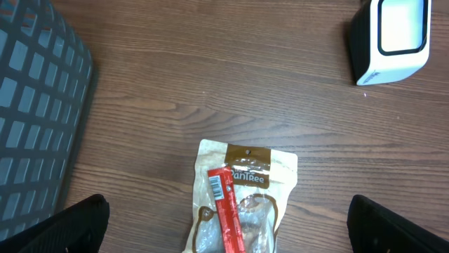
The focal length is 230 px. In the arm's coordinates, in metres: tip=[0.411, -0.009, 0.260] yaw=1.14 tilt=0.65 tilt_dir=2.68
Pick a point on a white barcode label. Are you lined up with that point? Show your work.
White barcode label: at (214, 179)
Spot straight below the gripper: (219, 183)
Error right in the image ≈ -0.007 m
Error up in the image ≈ 0.006 m
Image right, in the arm's axes = (cos(yaw), sin(yaw)) = (cos(1.14), sin(1.14)) = (0.418, 0.909)
Image up, in the arm's axes = (-sin(yaw), cos(yaw)) = (-0.909, 0.418)
Move = error right × image right + error up × image up = -0.007 × (0.418, 0.909) + 0.006 × (-0.909, 0.418) = (-0.008, -0.004) m
Target = tip + move = (0.411, -0.009) + (-0.008, -0.004) = (0.403, -0.013) m
Length of the move = √((-0.008)² + (-0.004)²) = 0.009 m
Lined up (within 0.02 m)? 0.009 < 0.02, so yes
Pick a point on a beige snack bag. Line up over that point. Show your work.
Beige snack bag: at (264, 167)
Spot straight below the gripper: (219, 183)
Error right in the image ≈ 0.067 m
Error up in the image ≈ 0.023 m
Image right, in the arm's axes = (cos(yaw), sin(yaw)) = (cos(1.14), sin(1.14)) = (0.418, 0.909)
Image up, in the arm's axes = (-sin(yaw), cos(yaw)) = (-0.909, 0.418)
Move = error right × image right + error up × image up = 0.067 × (0.418, 0.909) + 0.023 × (-0.909, 0.418) = (0.007, 0.071) m
Target = tip + move = (0.411, -0.009) + (0.007, 0.071) = (0.418, 0.062) m
Length of the move = √(0.007² + 0.071²) = 0.071 m
Lined up already (within 0.02 m)? 0.071 ≥ 0.02, so no
